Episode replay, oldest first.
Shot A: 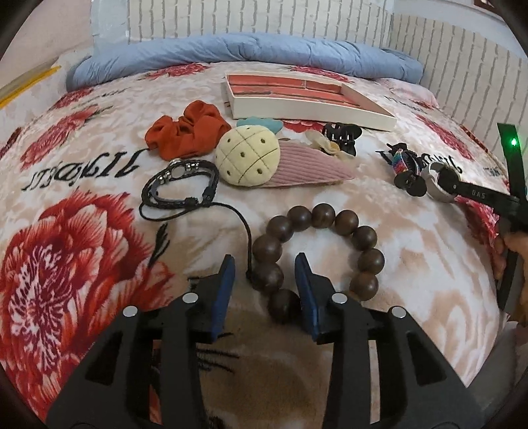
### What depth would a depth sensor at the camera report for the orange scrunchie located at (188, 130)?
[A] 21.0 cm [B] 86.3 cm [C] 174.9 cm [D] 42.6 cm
[A] 21.0 cm

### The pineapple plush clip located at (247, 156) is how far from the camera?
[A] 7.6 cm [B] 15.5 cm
[B] 15.5 cm

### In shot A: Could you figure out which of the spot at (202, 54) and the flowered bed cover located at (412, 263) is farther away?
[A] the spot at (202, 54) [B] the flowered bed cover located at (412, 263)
[A] the spot at (202, 54)

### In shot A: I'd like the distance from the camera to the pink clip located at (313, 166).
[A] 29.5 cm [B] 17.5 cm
[B] 17.5 cm

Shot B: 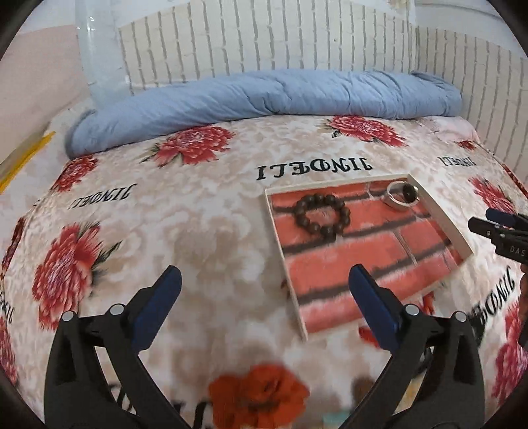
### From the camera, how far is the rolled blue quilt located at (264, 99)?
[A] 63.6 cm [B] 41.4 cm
[A] 63.6 cm

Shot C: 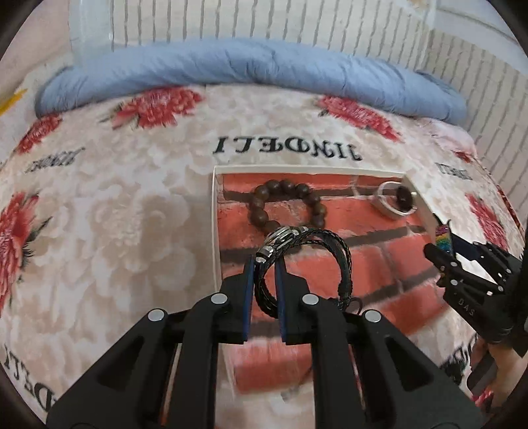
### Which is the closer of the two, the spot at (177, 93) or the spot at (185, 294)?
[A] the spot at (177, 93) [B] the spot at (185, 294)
[B] the spot at (185, 294)

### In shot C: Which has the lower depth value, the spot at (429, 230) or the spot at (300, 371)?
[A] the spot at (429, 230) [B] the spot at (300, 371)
[B] the spot at (300, 371)

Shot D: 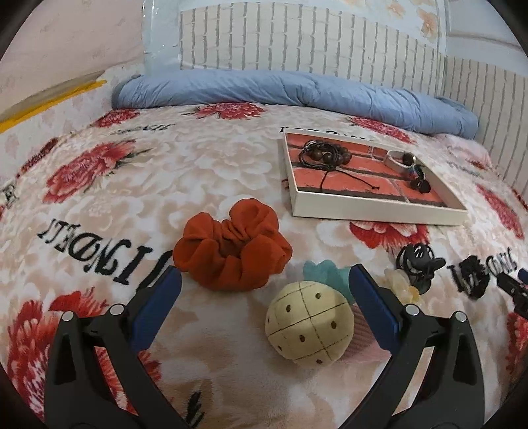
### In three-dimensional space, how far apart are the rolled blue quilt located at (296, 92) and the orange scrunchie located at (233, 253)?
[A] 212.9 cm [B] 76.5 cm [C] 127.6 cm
[B] 76.5 cm

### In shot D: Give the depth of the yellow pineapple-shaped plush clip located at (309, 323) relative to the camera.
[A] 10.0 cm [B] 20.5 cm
[A] 10.0 cm

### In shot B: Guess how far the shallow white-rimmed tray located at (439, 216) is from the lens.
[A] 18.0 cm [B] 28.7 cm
[B] 28.7 cm

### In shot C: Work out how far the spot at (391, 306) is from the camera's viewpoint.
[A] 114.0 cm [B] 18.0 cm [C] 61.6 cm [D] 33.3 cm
[B] 18.0 cm

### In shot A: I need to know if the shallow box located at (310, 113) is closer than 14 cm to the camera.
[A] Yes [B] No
[B] No

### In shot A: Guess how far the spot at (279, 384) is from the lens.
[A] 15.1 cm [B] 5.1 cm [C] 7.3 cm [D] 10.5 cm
[C] 7.3 cm

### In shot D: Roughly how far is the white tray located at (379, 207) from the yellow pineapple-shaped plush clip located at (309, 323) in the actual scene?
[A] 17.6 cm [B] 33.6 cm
[A] 17.6 cm

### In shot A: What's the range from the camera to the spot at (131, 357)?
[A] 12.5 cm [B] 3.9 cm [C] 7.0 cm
[B] 3.9 cm

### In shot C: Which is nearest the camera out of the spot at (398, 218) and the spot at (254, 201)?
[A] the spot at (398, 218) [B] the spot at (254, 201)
[B] the spot at (254, 201)

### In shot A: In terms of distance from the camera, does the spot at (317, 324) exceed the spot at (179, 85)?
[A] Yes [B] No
[B] No

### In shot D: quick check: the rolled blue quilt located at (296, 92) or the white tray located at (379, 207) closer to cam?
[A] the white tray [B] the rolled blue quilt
[A] the white tray

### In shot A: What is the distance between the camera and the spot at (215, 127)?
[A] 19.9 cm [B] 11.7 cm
[A] 19.9 cm

